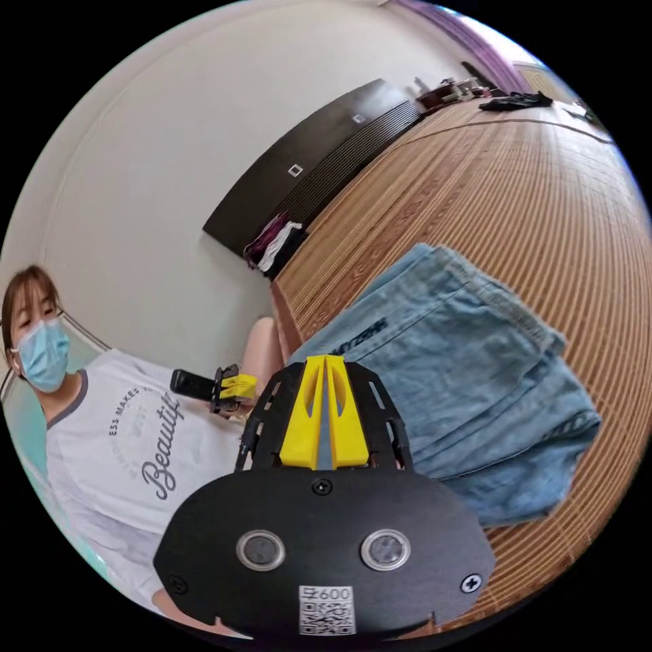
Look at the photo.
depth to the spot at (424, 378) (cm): 31.0
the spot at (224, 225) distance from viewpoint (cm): 199.7
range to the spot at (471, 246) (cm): 37.7
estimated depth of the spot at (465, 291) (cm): 29.9
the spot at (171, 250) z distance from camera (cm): 192.5
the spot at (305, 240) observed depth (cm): 156.8
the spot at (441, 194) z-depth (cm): 53.8
